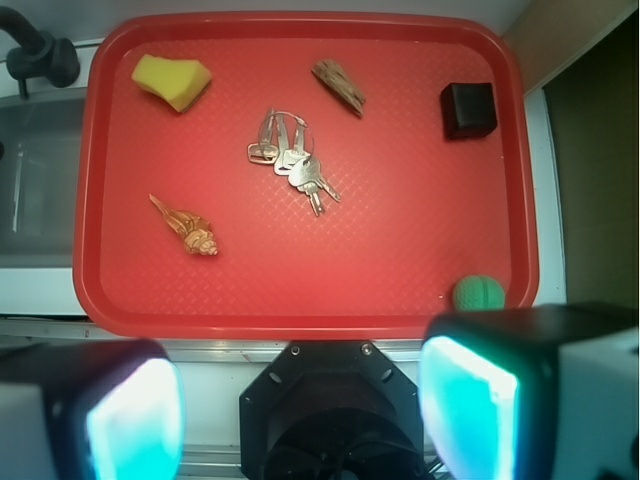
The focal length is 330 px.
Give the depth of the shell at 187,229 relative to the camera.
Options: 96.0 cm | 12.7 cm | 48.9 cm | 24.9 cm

24.9 cm

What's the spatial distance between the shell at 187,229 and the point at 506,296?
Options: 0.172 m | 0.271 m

0.271 m

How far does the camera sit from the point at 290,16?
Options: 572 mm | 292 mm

292 mm

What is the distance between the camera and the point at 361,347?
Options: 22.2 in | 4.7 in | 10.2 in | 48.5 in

10.2 in

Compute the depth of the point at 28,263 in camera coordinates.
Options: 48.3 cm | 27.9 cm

27.9 cm

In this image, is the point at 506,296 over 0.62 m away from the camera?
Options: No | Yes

No

